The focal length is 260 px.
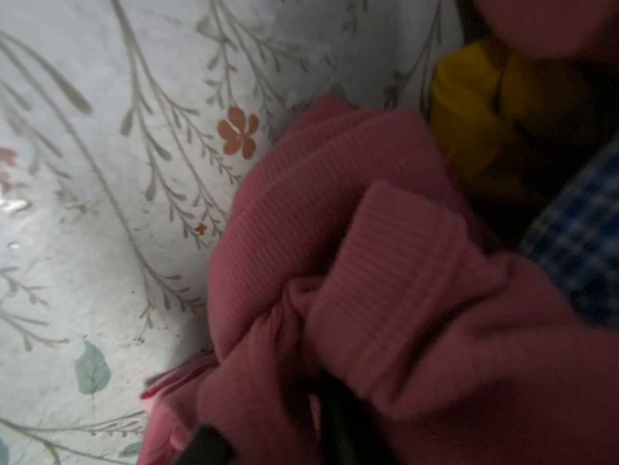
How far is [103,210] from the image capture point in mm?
67

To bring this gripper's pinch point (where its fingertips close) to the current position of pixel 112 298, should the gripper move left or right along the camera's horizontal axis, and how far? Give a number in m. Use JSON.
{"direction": "left", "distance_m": 0.054}

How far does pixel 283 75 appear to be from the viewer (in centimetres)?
7.7

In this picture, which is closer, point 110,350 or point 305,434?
point 305,434

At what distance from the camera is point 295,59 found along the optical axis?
0.08 m

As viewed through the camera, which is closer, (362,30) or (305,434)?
(305,434)

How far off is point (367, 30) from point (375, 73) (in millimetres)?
13

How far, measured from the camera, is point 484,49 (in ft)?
0.35

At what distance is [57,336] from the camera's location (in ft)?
0.25

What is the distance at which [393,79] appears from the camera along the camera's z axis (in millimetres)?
99

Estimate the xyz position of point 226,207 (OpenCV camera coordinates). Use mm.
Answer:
(-29, -8, 87)

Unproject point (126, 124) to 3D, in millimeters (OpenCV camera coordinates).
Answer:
(-47, -26, 61)

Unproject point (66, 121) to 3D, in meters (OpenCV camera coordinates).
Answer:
(-0.057, -0.024, 0.055)

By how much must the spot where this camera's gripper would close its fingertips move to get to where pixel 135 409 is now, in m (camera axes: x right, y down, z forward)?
(-0.065, 0.023, 0.012)

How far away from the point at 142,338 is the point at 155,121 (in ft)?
0.24

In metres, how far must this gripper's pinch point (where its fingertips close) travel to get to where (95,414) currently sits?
0.08

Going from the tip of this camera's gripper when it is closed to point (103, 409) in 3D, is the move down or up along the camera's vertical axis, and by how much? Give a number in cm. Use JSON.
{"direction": "down", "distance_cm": 1.8}

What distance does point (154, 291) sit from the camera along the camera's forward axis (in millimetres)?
87

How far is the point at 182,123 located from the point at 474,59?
0.363ft

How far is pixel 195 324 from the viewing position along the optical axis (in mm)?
103

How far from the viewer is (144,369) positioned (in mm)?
100

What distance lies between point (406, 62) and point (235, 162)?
0.239 ft

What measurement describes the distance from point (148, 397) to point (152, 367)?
1.7 cm

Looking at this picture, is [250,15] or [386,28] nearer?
[250,15]
